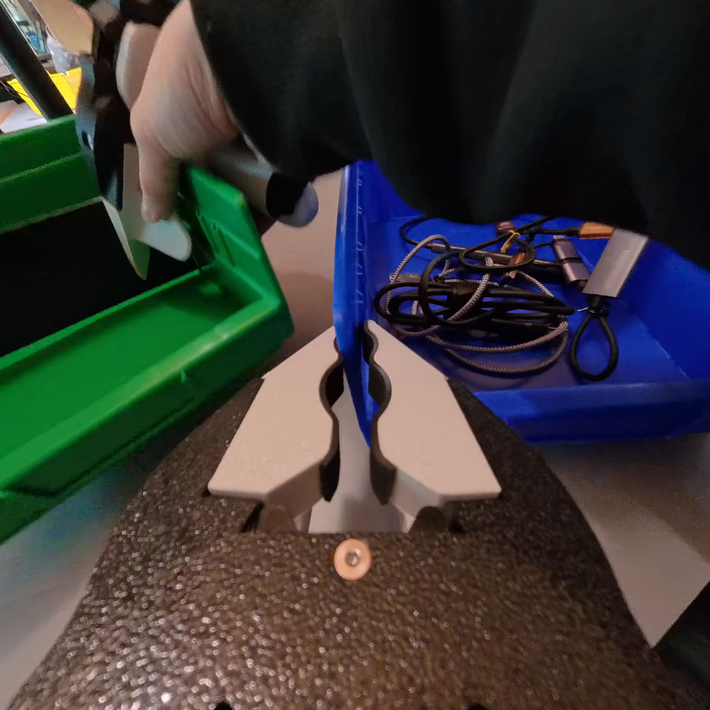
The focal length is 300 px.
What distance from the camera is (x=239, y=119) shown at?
0.108m

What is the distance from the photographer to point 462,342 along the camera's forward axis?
0.213 m

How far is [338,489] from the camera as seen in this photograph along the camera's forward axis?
0.545 ft

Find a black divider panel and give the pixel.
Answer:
(50,269)

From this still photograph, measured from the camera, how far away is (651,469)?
155mm

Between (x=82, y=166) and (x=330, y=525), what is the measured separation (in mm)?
369

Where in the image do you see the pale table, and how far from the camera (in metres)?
(599, 495), 0.150 metres

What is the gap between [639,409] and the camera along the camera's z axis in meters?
0.125

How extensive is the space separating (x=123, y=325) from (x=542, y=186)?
27.5cm

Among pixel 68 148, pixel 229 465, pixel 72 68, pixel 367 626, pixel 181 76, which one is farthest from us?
pixel 72 68

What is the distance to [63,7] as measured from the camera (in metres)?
0.190

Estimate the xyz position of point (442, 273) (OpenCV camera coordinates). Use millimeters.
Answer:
(71, -67, 243)

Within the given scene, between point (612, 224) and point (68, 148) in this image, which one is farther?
point (68, 148)

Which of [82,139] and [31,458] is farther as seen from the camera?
[82,139]

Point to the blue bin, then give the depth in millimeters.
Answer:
(576,407), 126 millimeters

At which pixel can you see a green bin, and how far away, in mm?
[127,365], 209 mm

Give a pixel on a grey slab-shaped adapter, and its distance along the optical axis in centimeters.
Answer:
[618,265], 19.2 centimeters

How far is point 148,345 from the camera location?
218 mm

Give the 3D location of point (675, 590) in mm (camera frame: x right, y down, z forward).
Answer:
(135, 99, 125)

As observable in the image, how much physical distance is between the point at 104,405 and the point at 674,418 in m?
0.248

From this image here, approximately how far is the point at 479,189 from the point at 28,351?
312 millimetres

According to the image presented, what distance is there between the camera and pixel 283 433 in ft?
0.255
